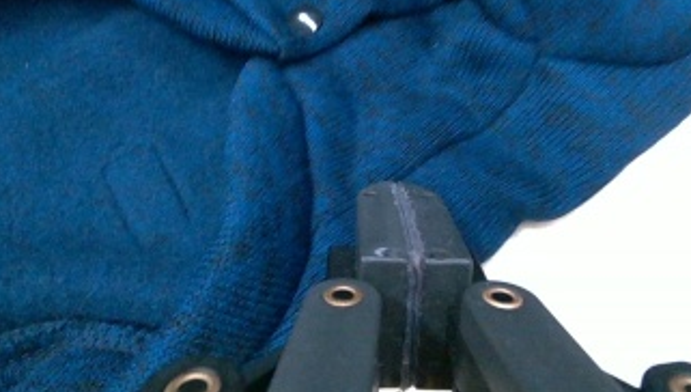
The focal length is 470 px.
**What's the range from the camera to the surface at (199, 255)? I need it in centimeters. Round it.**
Roughly 13 centimeters.

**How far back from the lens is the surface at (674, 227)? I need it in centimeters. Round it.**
It's about 14 centimeters away.

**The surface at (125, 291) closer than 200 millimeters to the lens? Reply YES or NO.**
YES

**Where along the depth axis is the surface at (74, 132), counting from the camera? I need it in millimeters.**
The depth is 159 millimeters.

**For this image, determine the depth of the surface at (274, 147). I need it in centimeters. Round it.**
That's 14 centimeters.

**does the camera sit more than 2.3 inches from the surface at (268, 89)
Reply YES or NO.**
YES

